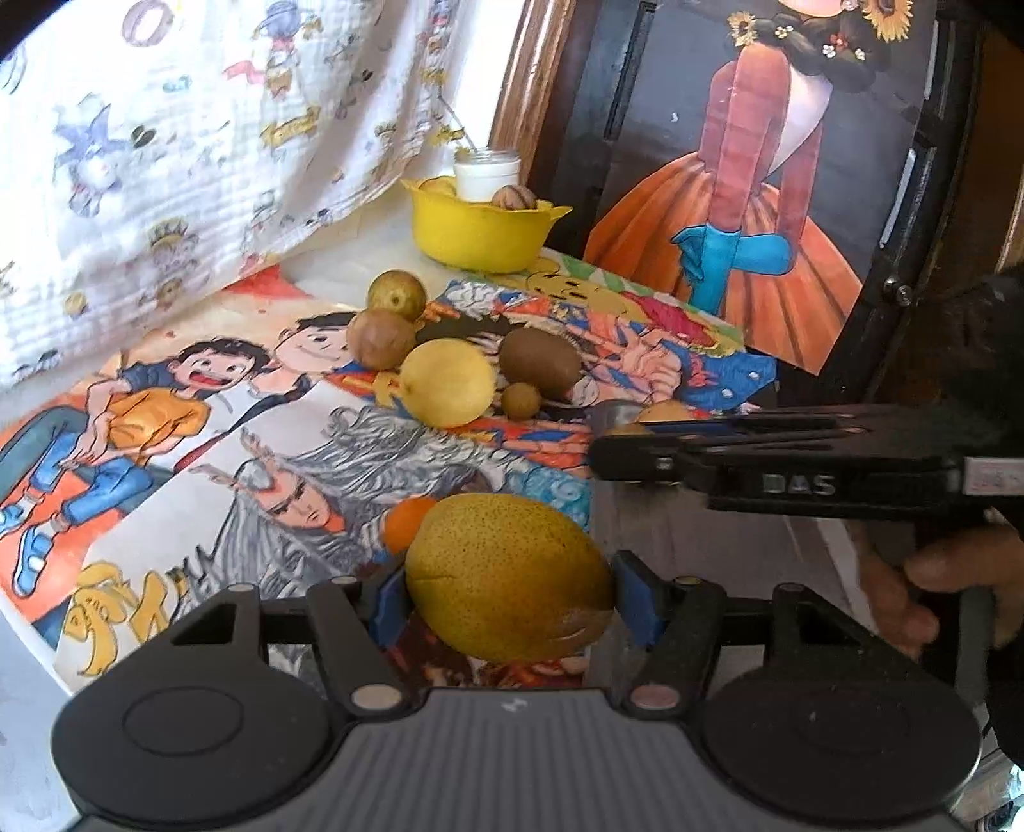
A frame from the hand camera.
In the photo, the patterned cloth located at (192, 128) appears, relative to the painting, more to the left.
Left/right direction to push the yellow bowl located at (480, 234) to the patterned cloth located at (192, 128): left.
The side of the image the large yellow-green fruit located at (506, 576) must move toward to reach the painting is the right.
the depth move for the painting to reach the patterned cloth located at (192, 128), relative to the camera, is closer
